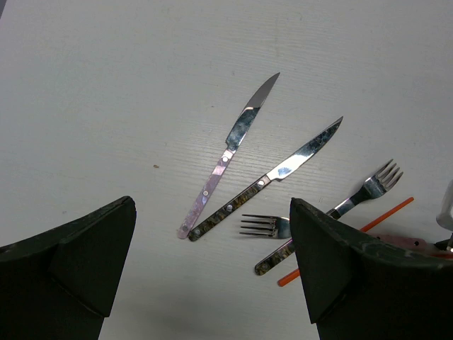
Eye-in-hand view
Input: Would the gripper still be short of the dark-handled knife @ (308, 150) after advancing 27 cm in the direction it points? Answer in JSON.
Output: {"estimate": false}
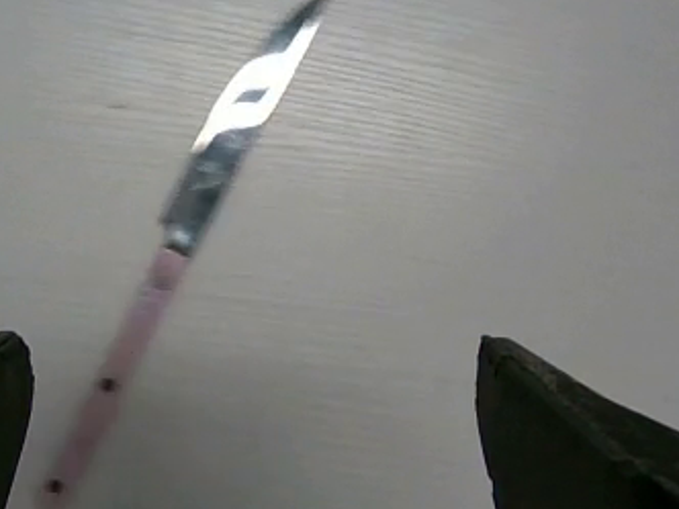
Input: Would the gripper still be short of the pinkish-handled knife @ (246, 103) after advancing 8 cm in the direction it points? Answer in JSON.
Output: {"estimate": true}
